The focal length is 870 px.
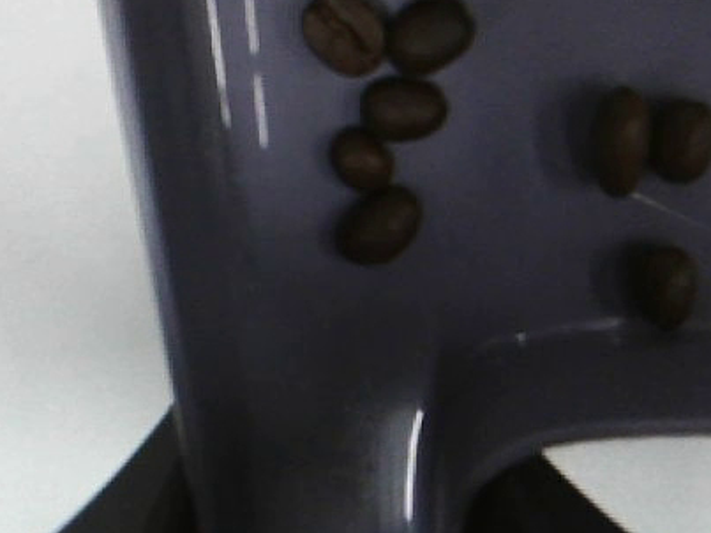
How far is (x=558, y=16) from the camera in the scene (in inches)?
4.25

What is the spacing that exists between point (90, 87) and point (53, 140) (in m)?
0.012

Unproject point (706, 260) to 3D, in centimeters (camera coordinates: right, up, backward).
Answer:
(4.6, 0.1, -11.7)

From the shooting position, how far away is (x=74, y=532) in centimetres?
8.4

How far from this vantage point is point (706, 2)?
10.7cm

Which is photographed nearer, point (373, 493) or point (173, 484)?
point (173, 484)

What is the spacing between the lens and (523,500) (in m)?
0.091

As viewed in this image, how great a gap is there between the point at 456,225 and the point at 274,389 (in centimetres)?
3.6

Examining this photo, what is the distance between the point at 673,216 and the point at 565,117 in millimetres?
19

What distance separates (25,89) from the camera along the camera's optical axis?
143mm

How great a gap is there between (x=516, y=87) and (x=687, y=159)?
0.90 inches

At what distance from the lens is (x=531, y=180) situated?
4.54 inches

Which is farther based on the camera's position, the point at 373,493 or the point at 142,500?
the point at 373,493

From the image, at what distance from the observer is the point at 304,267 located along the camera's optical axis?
0.404 feet

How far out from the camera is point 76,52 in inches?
5.45

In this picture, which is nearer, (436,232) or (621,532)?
(621,532)

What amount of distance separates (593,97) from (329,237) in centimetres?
3.9

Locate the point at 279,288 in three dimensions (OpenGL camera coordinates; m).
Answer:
(-0.011, -0.003, -0.124)

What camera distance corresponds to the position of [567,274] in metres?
0.120

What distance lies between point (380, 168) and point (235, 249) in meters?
0.024

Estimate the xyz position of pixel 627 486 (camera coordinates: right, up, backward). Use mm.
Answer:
(46, -37, -151)
